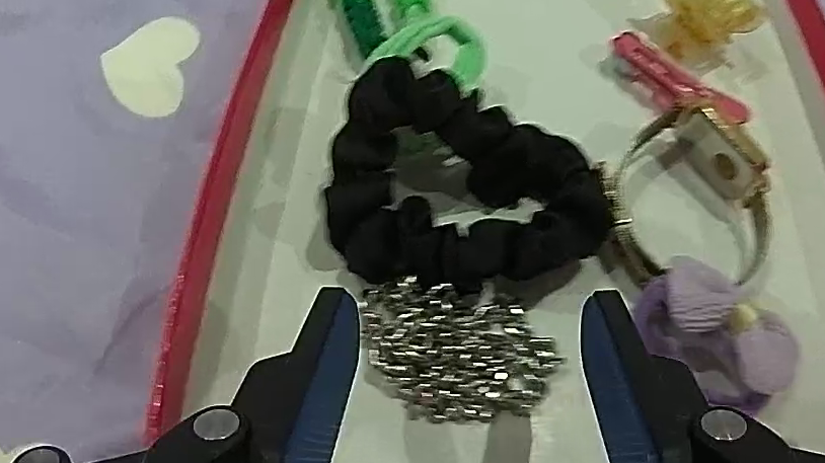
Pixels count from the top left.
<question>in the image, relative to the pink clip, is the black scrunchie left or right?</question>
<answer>left</answer>
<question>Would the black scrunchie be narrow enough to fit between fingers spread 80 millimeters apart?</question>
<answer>yes</answer>
